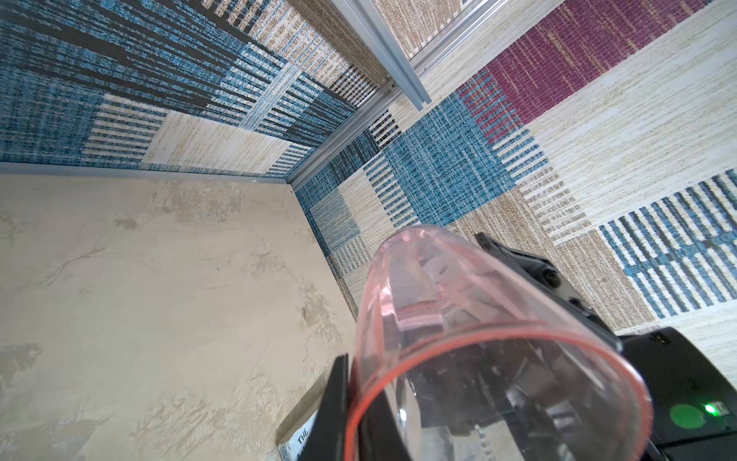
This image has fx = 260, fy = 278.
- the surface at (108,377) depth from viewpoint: 10.4 inches
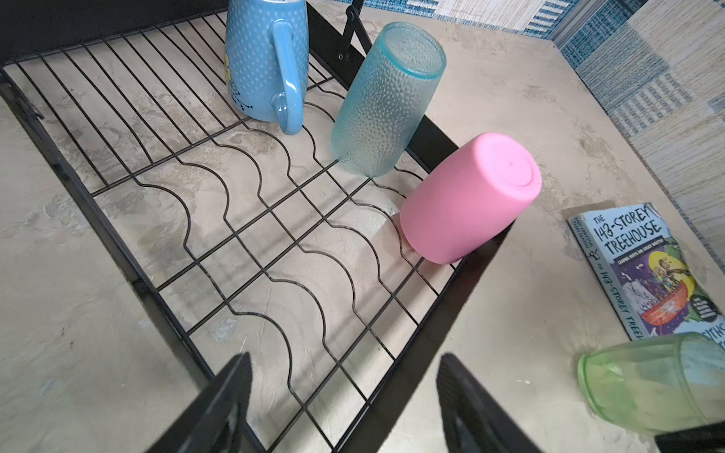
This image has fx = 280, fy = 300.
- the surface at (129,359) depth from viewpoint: 7.5 inches
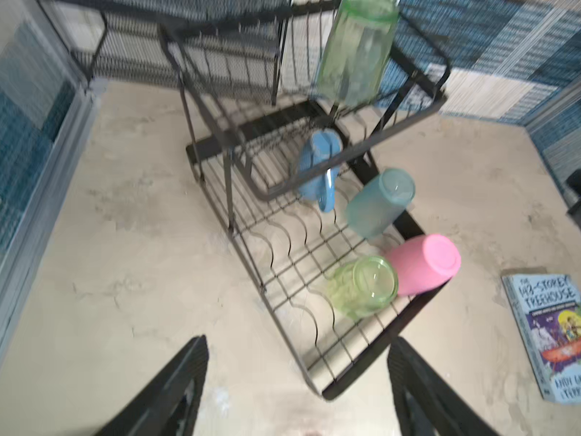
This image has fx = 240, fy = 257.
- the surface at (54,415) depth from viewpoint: 12.1 inches
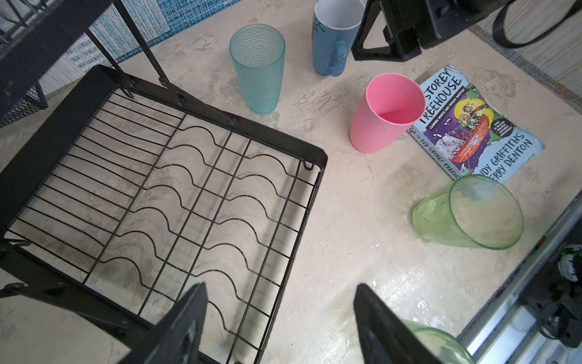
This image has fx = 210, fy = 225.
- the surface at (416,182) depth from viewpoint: 14.1 inches
